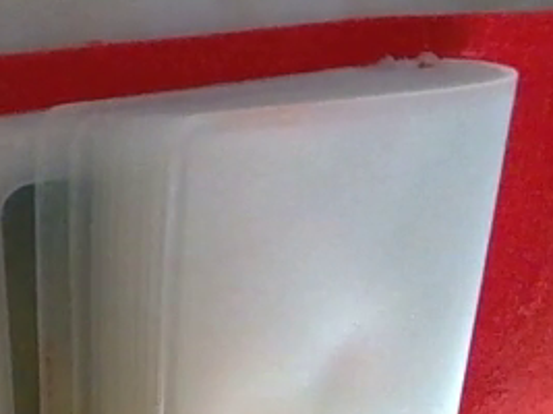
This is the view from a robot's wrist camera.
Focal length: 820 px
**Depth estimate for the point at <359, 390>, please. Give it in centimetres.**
10.6

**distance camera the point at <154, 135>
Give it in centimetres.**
7.6

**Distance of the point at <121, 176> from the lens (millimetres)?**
77

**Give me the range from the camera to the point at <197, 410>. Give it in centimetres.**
8.8

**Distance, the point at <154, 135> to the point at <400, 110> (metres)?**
0.031

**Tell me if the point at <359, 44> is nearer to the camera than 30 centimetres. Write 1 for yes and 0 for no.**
1

